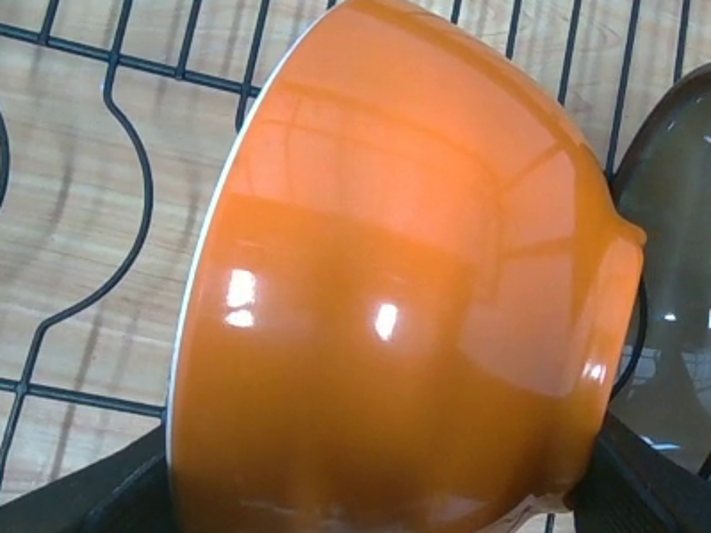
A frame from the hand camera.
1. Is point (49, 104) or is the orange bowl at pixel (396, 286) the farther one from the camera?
For point (49, 104) versus the orange bowl at pixel (396, 286), the deeper object is point (49, 104).
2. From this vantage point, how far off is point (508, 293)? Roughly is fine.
Point (508, 293) is at a depth of 10 centimeters.
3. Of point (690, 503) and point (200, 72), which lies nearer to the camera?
For point (690, 503) versus point (200, 72), closer to the camera is point (690, 503).
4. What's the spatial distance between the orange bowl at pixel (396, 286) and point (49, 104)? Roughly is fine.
Between the orange bowl at pixel (396, 286) and point (49, 104), the distance is 18 centimeters.
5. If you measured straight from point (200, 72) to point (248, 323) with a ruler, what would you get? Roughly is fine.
The distance of point (200, 72) from point (248, 323) is about 16 centimeters.
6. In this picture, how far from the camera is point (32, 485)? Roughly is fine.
The range from the camera to point (32, 485) is 21 centimeters.
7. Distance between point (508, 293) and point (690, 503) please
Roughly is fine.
The distance of point (508, 293) from point (690, 503) is about 3 centimeters.
